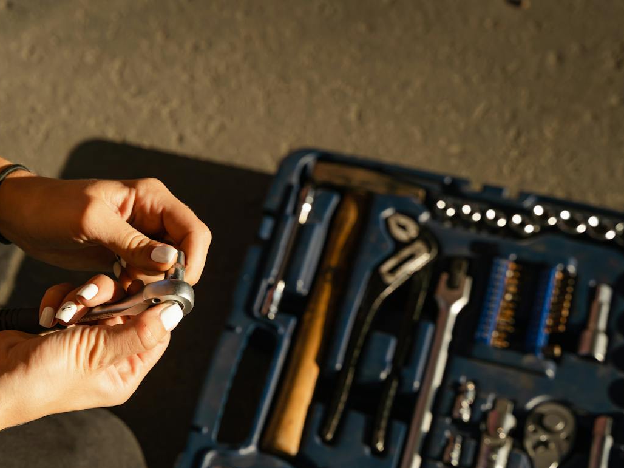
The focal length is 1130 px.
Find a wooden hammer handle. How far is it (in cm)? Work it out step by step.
Pixel: (311, 338)
Opposite edges: (280, 453), (352, 196)
Apparent size = √((352 - 280)² + (453 - 196)²) = 267 px
Actual size ≈ 23.1 cm
Depth = focal length × actual size / apparent size = 1130 × 23.1 / 267 = 97.8 cm
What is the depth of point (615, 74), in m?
1.254
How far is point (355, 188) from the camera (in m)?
1.026
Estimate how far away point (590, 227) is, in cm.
99.0
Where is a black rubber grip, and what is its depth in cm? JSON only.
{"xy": [3, 322], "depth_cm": 77.6}
